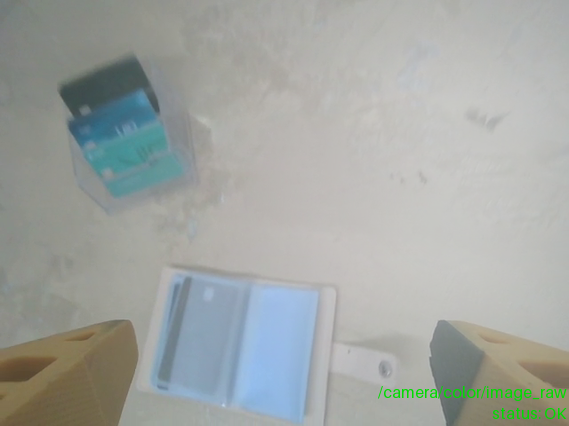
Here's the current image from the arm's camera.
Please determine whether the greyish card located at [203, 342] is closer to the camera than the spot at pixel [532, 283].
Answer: no
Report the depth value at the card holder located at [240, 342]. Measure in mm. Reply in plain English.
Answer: Close to 286 millimeters.
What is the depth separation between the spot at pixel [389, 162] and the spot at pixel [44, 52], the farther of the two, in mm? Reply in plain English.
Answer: It's 188 millimeters farther away.
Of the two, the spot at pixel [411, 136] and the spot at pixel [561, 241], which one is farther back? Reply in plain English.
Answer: I think the spot at pixel [411, 136].
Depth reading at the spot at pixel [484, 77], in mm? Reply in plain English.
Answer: Looks like 312 millimeters.
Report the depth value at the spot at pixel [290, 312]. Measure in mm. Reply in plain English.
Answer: About 285 millimeters.
